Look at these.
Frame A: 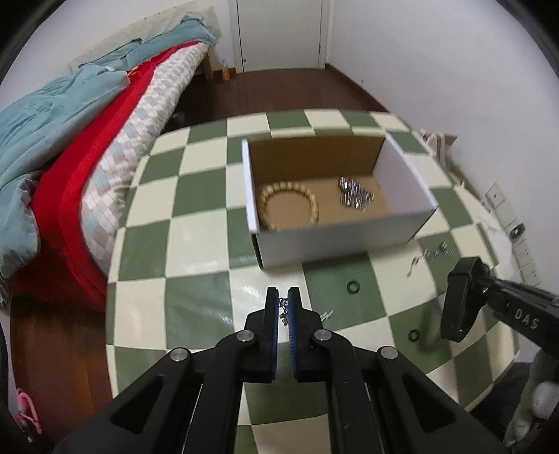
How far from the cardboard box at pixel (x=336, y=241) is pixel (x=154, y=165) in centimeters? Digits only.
31.7
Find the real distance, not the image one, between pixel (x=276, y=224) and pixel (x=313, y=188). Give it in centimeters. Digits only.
7.3
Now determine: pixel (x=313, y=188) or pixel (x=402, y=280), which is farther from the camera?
pixel (x=313, y=188)
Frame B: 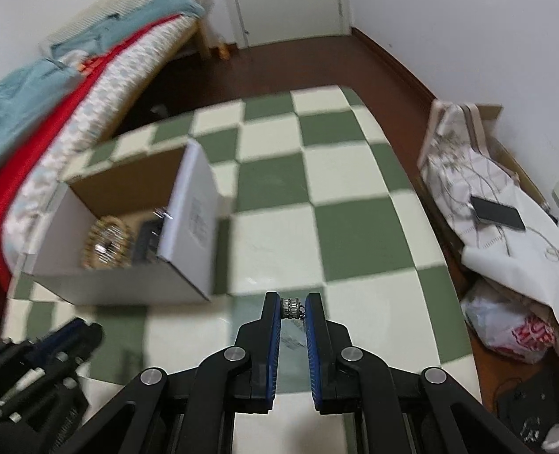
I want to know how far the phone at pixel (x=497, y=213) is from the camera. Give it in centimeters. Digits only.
46.2
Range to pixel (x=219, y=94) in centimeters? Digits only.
140.8
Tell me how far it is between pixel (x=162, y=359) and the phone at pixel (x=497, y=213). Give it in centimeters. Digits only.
65.6
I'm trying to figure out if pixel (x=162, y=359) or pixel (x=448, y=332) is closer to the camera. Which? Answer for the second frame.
pixel (x=448, y=332)
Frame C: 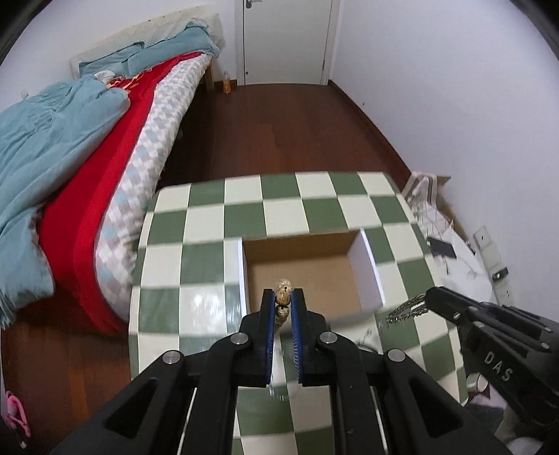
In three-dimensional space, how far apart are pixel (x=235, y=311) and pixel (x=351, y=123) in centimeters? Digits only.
166.1
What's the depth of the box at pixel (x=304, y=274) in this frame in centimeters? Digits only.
34.5
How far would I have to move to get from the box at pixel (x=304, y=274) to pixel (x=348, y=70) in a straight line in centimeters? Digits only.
197.5
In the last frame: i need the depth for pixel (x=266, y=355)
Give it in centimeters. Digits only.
6.9
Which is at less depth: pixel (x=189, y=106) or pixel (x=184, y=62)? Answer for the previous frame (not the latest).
pixel (x=189, y=106)
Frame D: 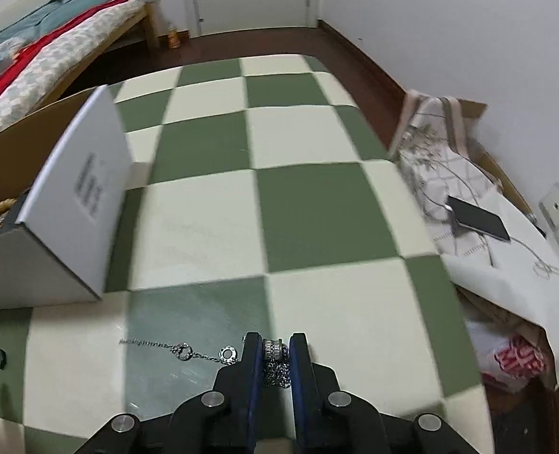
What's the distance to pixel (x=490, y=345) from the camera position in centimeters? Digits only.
40.7
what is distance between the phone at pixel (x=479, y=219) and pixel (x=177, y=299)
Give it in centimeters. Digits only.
56.4
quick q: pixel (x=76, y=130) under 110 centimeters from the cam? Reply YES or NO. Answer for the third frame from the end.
YES
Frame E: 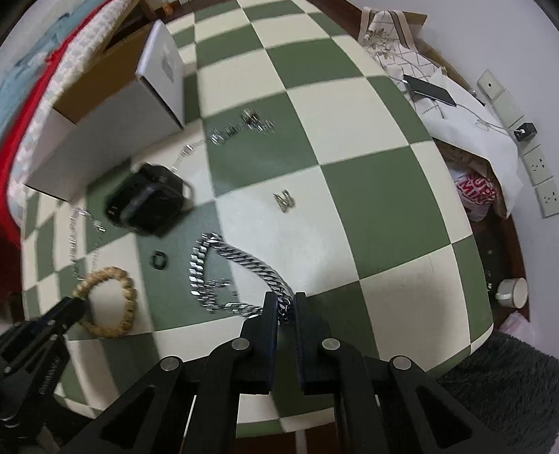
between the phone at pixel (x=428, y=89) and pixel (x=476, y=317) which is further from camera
phone at pixel (x=428, y=89)
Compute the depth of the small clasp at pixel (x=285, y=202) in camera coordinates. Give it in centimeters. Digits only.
15.0
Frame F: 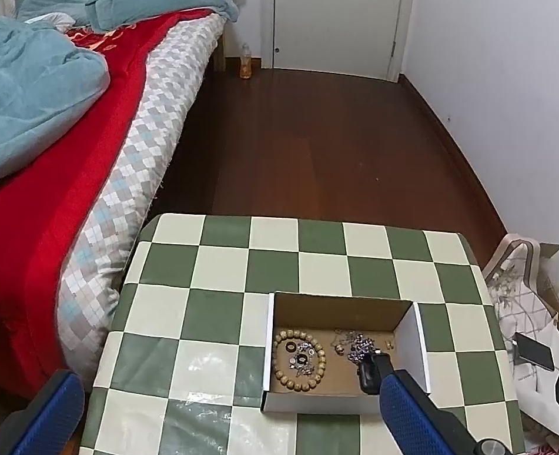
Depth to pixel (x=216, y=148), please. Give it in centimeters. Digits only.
152.4
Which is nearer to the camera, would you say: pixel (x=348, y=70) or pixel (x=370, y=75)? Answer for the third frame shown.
pixel (x=370, y=75)
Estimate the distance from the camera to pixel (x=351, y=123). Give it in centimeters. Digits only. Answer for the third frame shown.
152.5
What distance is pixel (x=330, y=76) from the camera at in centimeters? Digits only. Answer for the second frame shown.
135.0
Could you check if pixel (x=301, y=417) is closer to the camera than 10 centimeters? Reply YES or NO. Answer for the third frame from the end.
YES
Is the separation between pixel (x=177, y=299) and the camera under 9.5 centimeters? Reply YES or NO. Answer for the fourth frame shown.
NO
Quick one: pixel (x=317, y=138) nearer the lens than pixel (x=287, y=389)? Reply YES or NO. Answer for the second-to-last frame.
NO
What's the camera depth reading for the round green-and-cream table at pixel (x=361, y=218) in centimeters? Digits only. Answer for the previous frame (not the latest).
14.2
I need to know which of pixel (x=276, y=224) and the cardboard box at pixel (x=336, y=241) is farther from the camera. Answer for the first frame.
pixel (x=276, y=224)
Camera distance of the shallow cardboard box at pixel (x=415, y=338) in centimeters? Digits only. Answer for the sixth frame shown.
39.0
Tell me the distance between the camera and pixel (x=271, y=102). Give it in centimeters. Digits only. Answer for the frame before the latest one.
17.1
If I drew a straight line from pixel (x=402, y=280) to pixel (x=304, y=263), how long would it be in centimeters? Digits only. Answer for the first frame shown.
11.4
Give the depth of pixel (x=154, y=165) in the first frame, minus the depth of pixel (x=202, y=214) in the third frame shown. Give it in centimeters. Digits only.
-9.7
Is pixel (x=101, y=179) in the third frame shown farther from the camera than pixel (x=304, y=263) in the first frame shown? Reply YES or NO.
YES
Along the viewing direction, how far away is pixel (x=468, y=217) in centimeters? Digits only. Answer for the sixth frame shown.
137.6
